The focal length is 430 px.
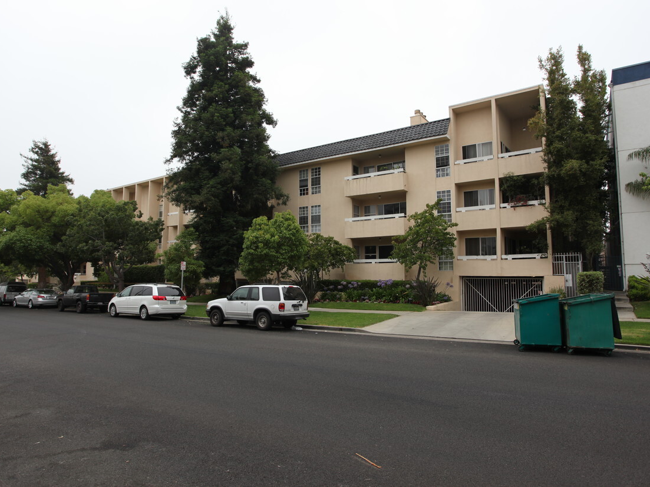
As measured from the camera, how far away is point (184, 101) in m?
29.5

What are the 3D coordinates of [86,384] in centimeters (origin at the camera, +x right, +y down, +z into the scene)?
(-414, 245, 741)

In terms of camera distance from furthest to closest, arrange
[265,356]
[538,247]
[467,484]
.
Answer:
1. [538,247]
2. [265,356]
3. [467,484]

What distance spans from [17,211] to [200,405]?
3174cm

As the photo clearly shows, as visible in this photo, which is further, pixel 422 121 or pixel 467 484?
pixel 422 121

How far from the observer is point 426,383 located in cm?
734

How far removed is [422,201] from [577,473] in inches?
896

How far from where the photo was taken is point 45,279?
4058 cm

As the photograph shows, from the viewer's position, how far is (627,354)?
1009 cm

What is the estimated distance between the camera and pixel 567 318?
10.3 metres

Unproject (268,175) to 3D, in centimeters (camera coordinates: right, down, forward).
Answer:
(-390, -465, 2952)

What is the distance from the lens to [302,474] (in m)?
3.99

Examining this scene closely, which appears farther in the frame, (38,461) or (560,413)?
(560,413)

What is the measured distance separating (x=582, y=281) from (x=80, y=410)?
19242 mm

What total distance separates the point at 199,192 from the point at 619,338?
23627 mm

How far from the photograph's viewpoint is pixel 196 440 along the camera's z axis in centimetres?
484

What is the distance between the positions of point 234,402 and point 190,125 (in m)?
24.5

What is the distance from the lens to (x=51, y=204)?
30.1 meters

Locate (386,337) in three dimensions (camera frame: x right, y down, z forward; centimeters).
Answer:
(192, 296, 1357)

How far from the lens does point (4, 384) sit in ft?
24.9

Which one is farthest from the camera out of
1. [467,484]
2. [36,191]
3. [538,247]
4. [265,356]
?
[36,191]

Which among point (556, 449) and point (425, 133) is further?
point (425, 133)

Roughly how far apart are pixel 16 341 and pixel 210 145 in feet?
60.9
